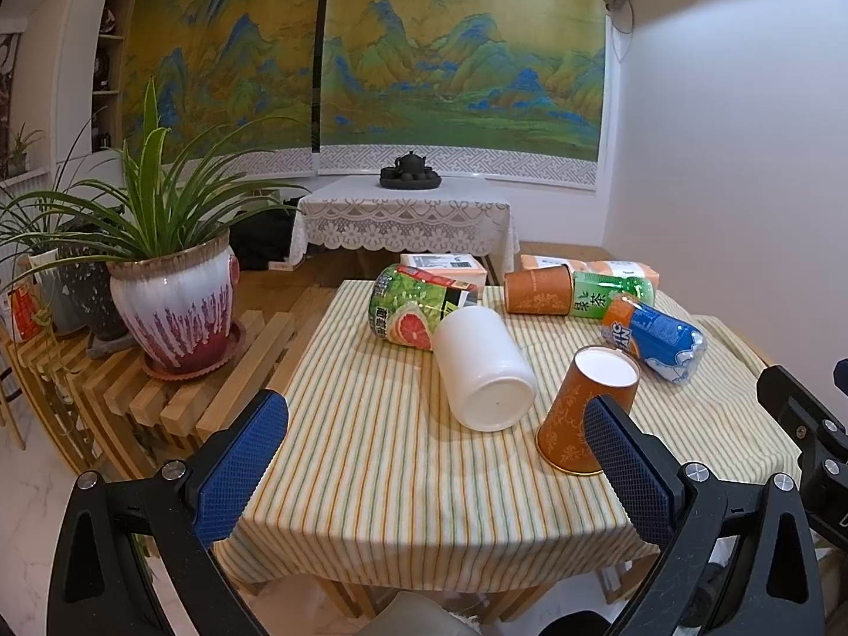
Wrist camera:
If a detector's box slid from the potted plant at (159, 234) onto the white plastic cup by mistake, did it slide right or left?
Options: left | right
right
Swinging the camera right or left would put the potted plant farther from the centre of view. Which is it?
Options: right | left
right
